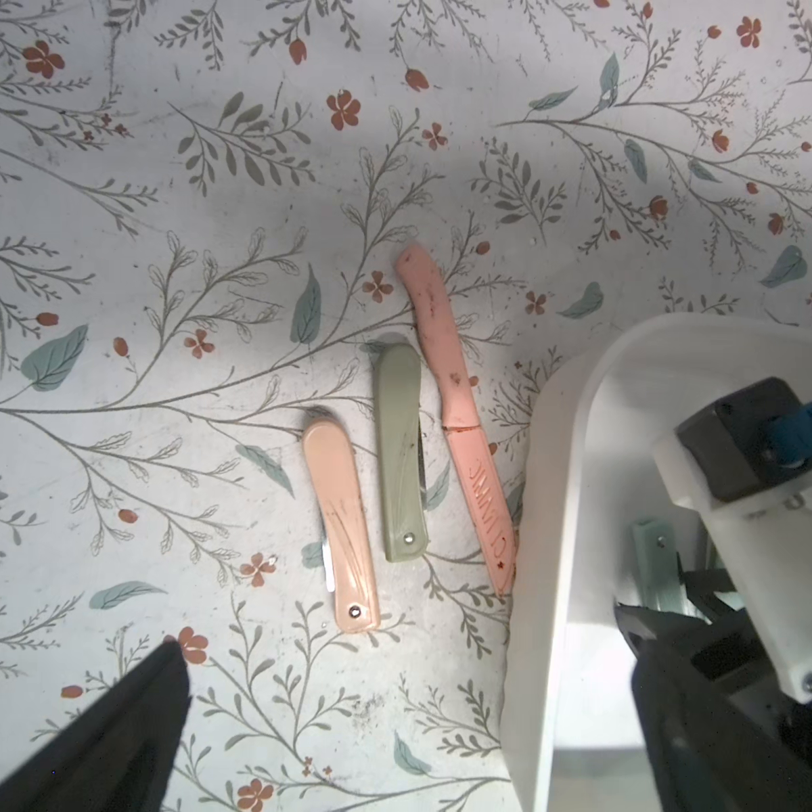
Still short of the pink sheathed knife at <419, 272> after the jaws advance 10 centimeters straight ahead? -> Yes.
